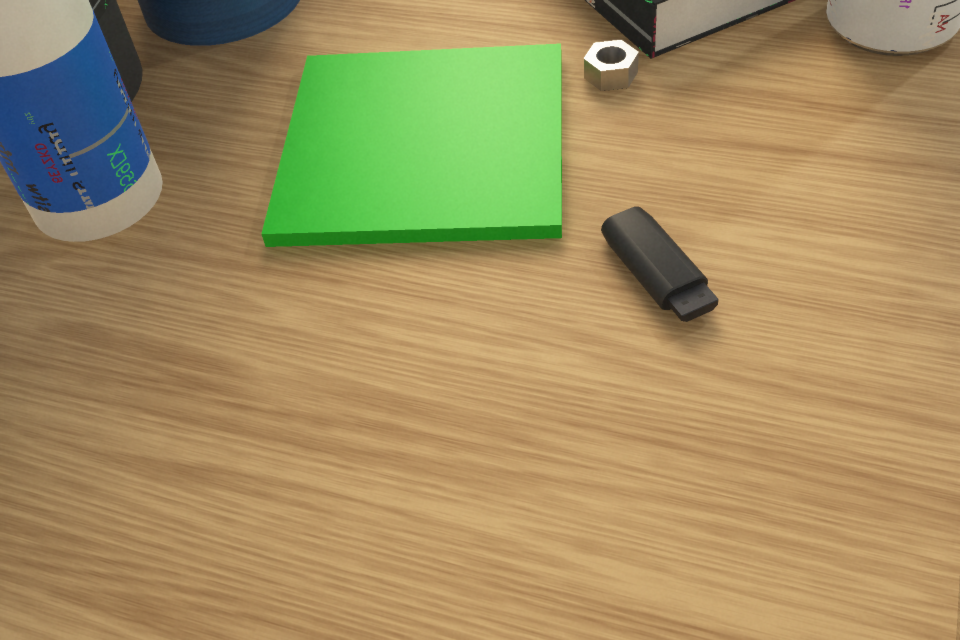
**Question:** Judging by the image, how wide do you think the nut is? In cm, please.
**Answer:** 2.1 centimeters.

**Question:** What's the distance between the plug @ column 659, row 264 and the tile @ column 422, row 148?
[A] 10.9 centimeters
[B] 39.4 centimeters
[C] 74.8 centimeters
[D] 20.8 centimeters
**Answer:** A

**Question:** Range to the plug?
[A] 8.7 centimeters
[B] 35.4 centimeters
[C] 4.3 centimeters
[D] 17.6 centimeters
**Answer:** B

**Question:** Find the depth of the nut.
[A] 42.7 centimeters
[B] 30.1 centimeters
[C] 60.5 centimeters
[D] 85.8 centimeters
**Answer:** A

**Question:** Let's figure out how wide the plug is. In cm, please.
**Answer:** 1.8 centimeters.

